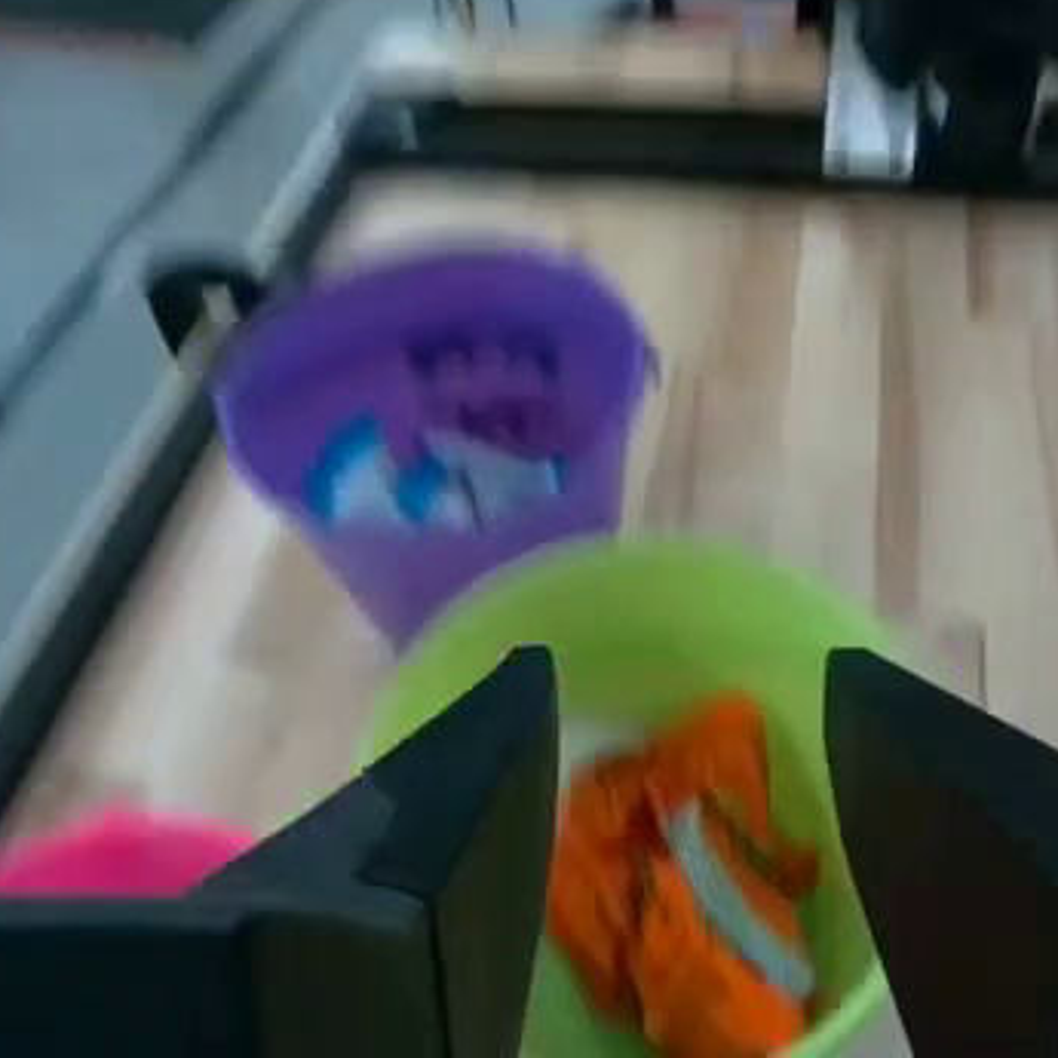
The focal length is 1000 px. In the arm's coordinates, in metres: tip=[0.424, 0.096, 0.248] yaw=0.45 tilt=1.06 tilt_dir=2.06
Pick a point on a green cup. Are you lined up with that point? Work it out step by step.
Green cup: pixel (673, 624)
Going straight down, the gripper lands: below the image
Offset right in the image ~ -0.002 m
Offset up in the image ~ 0.121 m
Image right, in the arm's axes = (cos(yaw), sin(yaw)) = (cos(0.45), sin(0.45)) = (0.900, 0.435)
Image up, in the arm's axes = (-sin(yaw), cos(yaw)) = (-0.435, 0.900)
Move = offset right * image right + offset up * image up = -0.002 * (0.900, 0.435) + 0.121 * (-0.435, 0.900) = (-0.054, 0.108) m
New position = tip + move = (0.424, 0.096) + (-0.054, 0.108) = (0.370, 0.204) m
Length of the move = sqrt((-0.054)**2 + 0.108**2) = 0.121 m
Lined up (within 0.02 m)? 0.121 >= 0.02, so no
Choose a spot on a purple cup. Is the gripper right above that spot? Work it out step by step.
Purple cup: pixel (320, 369)
Going straight down, the gripper lands: below the image
Offset right in the image ~ -0.134 m
Offset up in the image ~ 0.242 m
Image right, in the arm's axes = (cos(yaw), sin(yaw)) = (cos(0.45), sin(0.45)) = (0.900, 0.435)
Image up, in the arm's axes = (-sin(yaw), cos(yaw)) = (-0.435, 0.900)
Move = offset right * image right + offset up * image up = -0.134 * (0.900, 0.435) + 0.242 * (-0.435, 0.900) = (-0.226, 0.160) m
New position = tip + move = (0.424, 0.096) + (-0.226, 0.160) = (0.198, 0.256) m
Length of the move = sqrt((-0.226)**2 + 0.160**2) = 0.277 m
Lined up (within 0.02 m)? 0.277 >= 0.02, so no
